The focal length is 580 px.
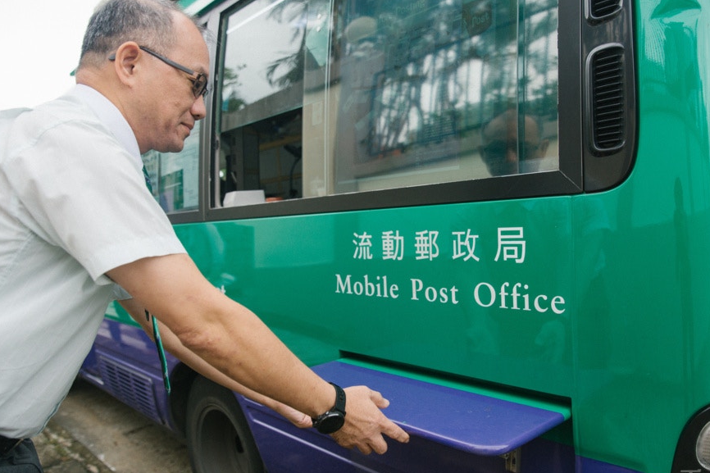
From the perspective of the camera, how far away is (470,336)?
1562 millimetres

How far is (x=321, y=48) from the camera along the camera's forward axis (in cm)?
219

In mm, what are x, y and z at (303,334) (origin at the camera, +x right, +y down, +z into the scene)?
(-187, 357, 2133)

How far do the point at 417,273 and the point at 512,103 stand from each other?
535 mm

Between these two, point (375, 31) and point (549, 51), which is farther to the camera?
point (375, 31)

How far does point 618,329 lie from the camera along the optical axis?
127cm

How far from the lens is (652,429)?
4.07 ft

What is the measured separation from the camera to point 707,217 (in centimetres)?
117

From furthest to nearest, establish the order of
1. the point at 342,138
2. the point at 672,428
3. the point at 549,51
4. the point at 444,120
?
the point at 342,138 → the point at 444,120 → the point at 549,51 → the point at 672,428

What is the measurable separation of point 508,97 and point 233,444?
2.18m

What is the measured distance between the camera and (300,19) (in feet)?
7.49

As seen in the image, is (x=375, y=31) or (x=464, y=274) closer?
(x=464, y=274)

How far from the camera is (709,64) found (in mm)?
1204

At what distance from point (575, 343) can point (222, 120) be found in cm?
193

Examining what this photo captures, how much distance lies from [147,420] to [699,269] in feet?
13.5

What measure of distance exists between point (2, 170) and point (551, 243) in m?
1.16

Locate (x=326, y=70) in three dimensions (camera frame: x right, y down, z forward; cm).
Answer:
(-10, -61, 217)

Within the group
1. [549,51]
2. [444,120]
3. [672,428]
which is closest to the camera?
[672,428]

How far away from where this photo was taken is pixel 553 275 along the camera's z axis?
137 centimetres

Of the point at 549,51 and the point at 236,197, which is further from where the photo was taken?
the point at 236,197

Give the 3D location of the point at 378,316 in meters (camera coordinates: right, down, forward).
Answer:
(0.07, 0.25, 1.82)

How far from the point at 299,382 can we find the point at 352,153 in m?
1.02

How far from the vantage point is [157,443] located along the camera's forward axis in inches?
154
